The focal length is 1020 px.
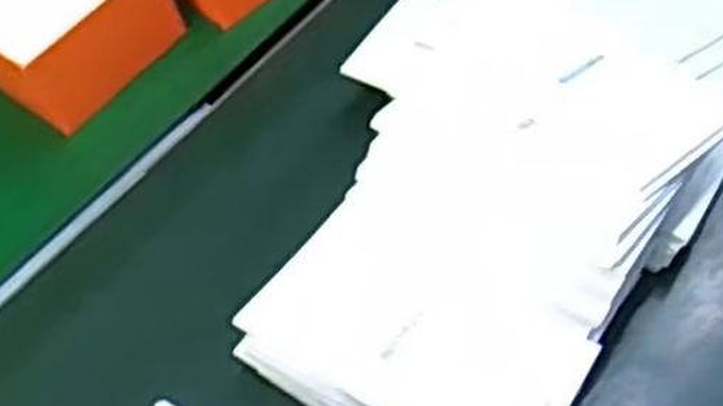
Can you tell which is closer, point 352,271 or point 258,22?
point 352,271

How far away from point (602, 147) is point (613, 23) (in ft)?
0.259

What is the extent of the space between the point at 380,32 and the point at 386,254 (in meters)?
0.135

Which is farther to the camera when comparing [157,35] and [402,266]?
[157,35]

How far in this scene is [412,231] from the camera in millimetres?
414

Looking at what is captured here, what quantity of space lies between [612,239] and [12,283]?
285 mm

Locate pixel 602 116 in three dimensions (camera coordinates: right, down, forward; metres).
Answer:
(0.099, -0.036, 0.410)

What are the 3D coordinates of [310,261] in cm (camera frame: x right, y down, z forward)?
(-2.0, 2.4, 41.8)

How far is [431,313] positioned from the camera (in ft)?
1.310

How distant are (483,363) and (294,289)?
8.2 cm

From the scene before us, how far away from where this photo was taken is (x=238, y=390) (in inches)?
17.31

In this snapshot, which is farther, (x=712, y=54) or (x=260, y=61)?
(x=260, y=61)

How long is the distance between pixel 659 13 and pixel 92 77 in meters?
0.284

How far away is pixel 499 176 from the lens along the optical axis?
409 mm

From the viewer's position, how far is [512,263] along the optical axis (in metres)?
0.395

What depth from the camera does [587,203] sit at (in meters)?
0.389

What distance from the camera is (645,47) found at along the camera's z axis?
1.445ft

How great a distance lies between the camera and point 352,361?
0.392m

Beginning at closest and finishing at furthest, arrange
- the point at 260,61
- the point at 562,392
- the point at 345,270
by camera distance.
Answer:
the point at 562,392 < the point at 345,270 < the point at 260,61

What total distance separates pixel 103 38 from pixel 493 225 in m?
0.234

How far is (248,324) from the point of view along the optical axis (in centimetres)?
41.1

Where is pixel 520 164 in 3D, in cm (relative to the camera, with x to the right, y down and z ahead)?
(6.4, -1.6, 40.7)

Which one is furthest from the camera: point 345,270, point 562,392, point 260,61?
point 260,61
